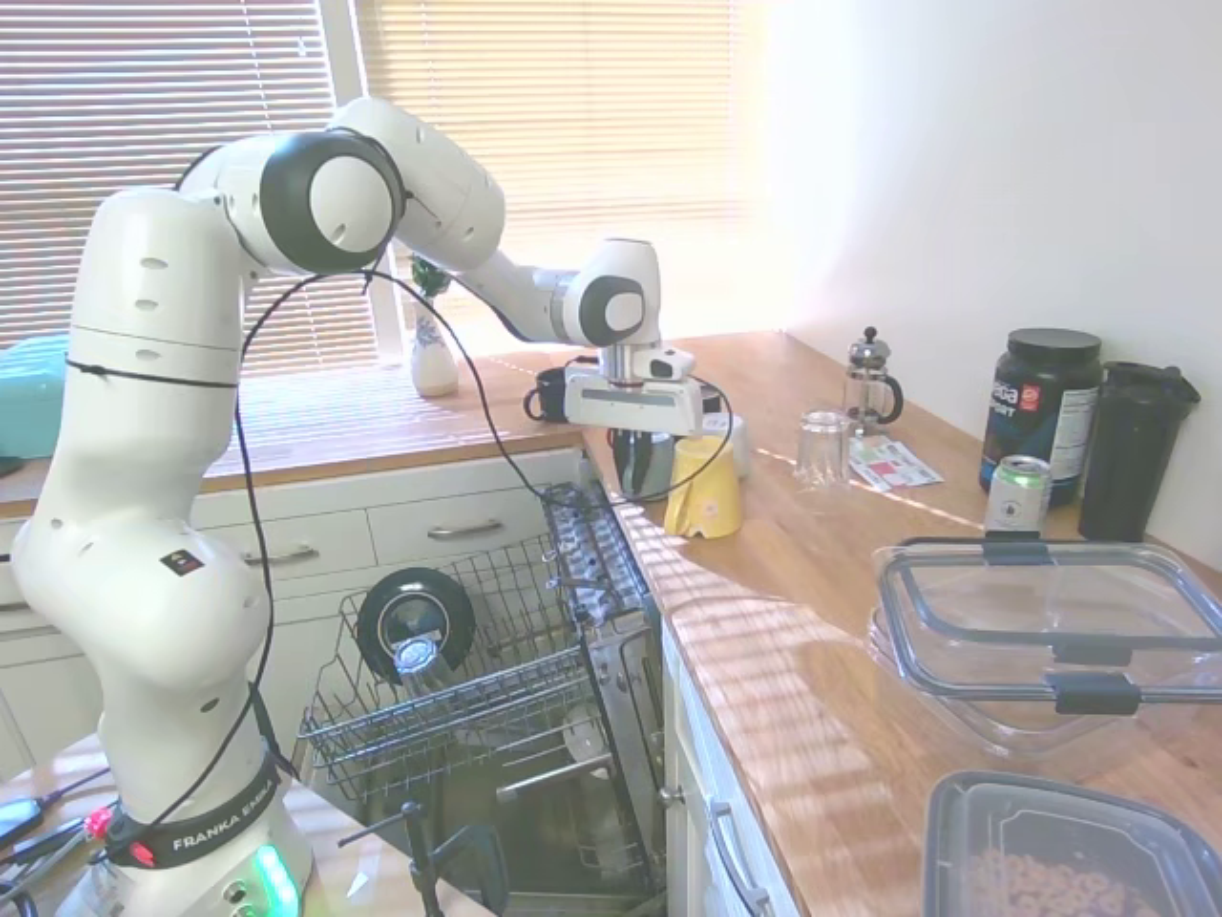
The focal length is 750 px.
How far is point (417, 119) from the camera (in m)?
0.667
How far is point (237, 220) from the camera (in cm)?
57.0
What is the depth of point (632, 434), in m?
1.045
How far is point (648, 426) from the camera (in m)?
1.022
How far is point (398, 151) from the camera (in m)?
0.641
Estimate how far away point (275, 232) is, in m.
0.548
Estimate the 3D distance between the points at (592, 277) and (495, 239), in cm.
16.7
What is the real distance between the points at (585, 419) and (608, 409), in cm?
4.2
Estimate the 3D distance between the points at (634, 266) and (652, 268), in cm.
3.0
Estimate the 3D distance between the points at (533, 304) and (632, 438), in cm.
24.0
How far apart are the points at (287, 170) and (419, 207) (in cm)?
15.5
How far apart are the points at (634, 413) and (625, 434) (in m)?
0.040
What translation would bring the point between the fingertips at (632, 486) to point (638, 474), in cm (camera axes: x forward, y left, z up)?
-2.3, -0.7, 1.7
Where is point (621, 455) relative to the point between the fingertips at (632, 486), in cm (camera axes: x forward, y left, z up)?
-2.0, 1.7, 4.4
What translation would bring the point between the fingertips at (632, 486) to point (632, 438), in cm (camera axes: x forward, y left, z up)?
-3.8, 0.1, 6.8
